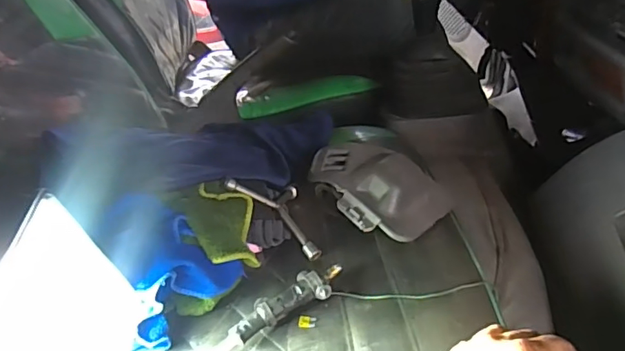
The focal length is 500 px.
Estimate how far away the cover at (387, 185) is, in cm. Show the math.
Edges: (324, 147), (422, 234)
Actual size ≈ 15.8 cm
Size in pixels = √((422 - 324)² + (234 - 147)²) = 131 px
Depth = focal length × actual size / size in pixels = 500 × 15.8 / 131 = 60.3 cm
